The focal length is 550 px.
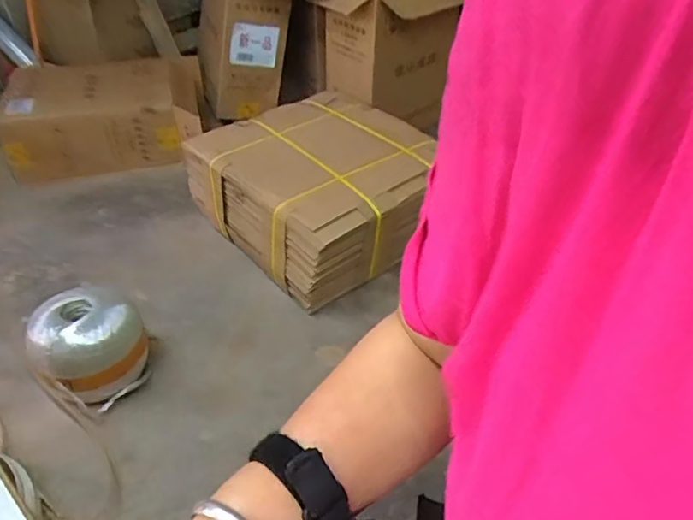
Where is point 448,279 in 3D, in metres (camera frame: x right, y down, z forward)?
(0.045, 0.008, 0.242)

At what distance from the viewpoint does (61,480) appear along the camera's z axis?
1.099m

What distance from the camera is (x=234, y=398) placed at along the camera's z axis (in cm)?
130.0

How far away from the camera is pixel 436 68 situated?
207.1 centimetres

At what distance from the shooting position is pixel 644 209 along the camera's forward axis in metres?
0.167

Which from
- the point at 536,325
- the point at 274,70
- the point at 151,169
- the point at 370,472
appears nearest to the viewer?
the point at 536,325

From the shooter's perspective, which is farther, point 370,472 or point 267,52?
point 267,52

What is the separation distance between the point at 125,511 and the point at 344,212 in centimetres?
79.4

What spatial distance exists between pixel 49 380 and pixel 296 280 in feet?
1.976

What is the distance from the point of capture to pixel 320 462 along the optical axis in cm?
30.2

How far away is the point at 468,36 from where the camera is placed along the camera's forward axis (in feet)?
0.717

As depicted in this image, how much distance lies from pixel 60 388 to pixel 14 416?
0.155 metres

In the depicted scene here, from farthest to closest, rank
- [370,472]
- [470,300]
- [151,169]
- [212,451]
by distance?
[151,169] > [212,451] > [370,472] > [470,300]

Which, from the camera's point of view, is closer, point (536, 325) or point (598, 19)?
point (598, 19)

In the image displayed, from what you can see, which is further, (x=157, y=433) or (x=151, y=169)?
(x=151, y=169)

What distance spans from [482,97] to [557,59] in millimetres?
39

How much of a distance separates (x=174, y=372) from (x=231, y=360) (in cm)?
13.5

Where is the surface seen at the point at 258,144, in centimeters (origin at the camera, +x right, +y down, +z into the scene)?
(-24.7, -32.7, 156.4)

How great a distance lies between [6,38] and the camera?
6.592 ft

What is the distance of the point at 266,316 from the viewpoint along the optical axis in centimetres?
147.2

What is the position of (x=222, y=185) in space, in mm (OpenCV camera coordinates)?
(-351, -211, 1565)

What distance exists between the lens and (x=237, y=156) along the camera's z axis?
4.965 feet

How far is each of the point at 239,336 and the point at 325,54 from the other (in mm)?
1195
